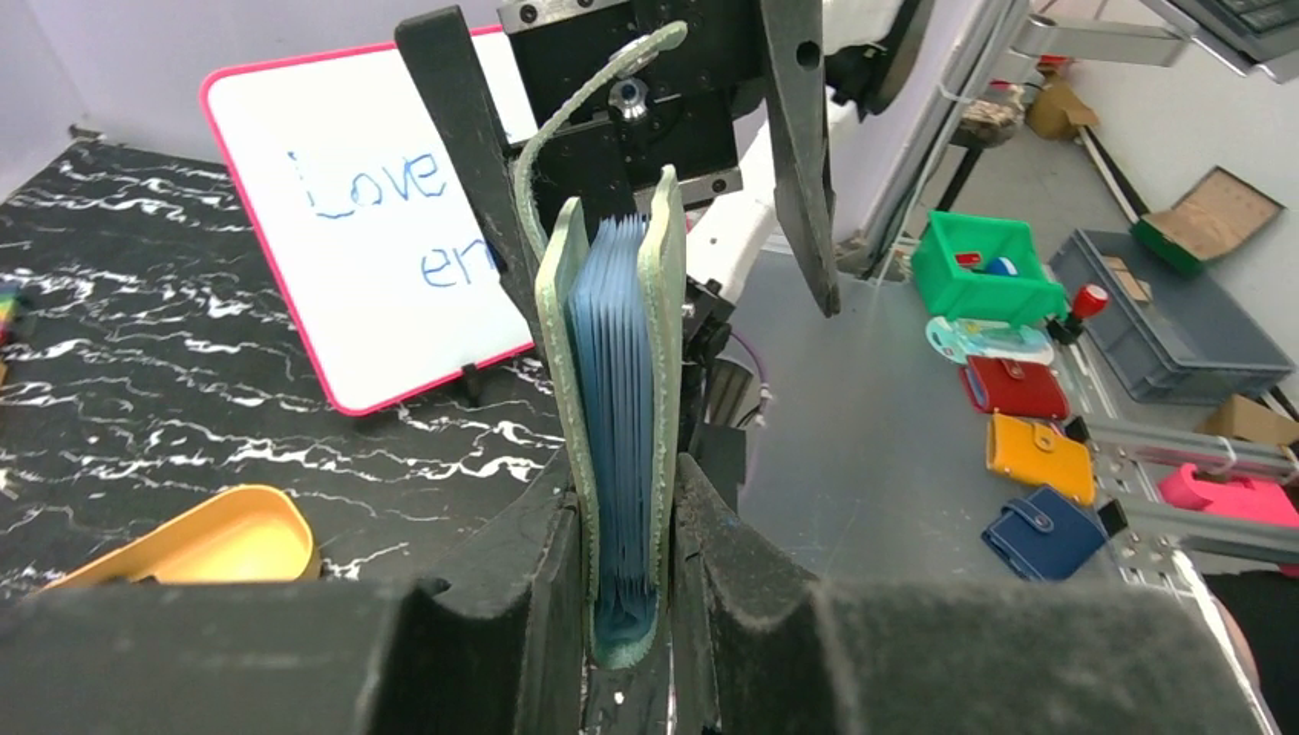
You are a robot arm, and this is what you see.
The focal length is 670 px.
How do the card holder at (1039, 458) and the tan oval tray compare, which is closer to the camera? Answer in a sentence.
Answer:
Between the card holder at (1039, 458) and the tan oval tray, the one more in the foreground is the tan oval tray.
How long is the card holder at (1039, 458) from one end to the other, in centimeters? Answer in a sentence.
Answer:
The length of the card holder at (1039, 458) is about 11.6 cm.
